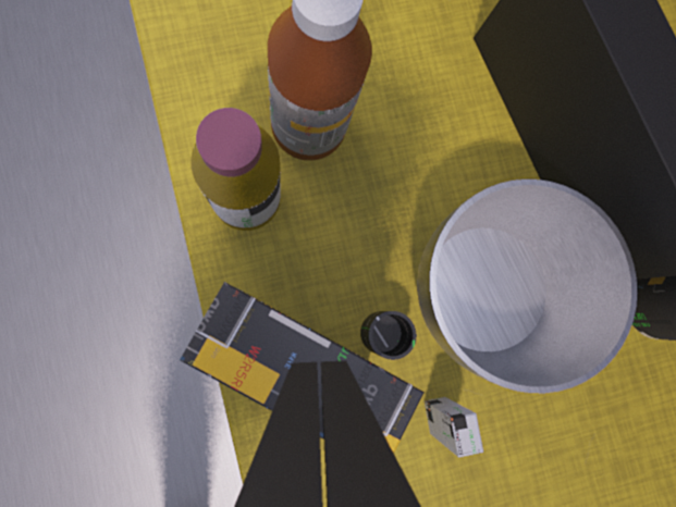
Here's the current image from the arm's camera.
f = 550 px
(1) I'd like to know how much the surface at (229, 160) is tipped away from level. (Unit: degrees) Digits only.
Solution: 0
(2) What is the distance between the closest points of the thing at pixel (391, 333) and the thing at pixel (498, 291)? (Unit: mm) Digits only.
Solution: 7
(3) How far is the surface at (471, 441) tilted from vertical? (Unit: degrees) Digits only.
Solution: 90
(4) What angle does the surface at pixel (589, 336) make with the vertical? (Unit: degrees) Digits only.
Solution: 6
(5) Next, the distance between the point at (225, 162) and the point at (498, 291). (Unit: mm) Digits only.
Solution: 226
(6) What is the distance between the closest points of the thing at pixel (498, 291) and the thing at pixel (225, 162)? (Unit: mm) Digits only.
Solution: 96
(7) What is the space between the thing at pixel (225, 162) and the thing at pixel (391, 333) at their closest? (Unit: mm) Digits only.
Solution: 95
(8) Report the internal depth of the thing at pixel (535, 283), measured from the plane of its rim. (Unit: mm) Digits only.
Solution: 75
